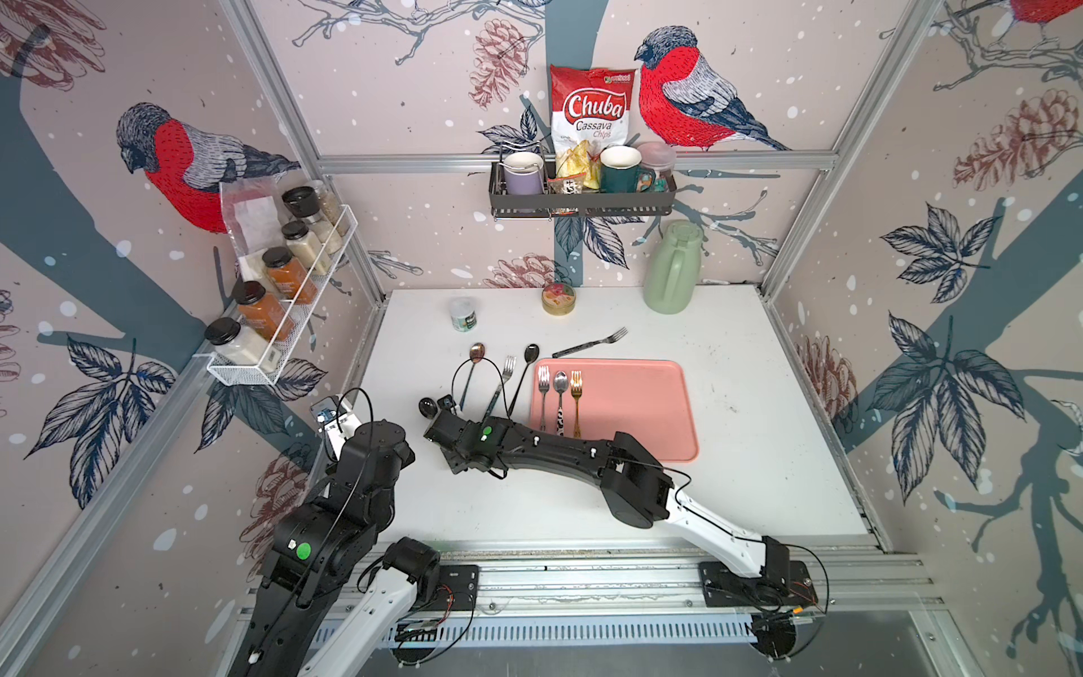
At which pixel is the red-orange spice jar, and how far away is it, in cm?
(289, 278), 72.2 cm
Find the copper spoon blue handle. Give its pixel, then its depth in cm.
(476, 352), 108.2 cm
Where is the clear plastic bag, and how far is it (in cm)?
(253, 208), 70.2 cm
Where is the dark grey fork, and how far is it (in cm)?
(615, 337), 112.3 cm
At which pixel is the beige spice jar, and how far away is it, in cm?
(302, 245), 76.8 cm
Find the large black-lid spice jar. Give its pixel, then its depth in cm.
(302, 201), 79.6 cm
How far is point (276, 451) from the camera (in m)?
0.83
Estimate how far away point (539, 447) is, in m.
0.64
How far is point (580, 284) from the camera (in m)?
1.26
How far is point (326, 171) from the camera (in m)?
0.95
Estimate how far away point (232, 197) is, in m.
0.67
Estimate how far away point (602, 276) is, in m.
1.25
